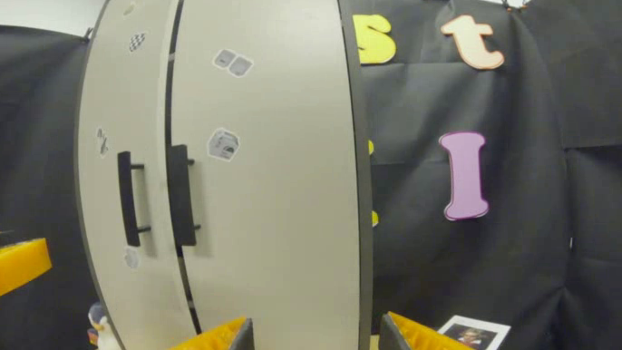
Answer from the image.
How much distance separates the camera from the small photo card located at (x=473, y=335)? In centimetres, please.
43.5 centimetres.
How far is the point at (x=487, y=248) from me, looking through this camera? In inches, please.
28.0 inches.
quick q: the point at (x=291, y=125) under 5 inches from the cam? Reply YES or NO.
NO.
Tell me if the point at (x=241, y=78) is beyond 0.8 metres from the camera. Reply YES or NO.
NO.
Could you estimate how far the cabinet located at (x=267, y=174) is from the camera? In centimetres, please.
31.9 centimetres.
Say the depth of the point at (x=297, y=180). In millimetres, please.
314 millimetres.
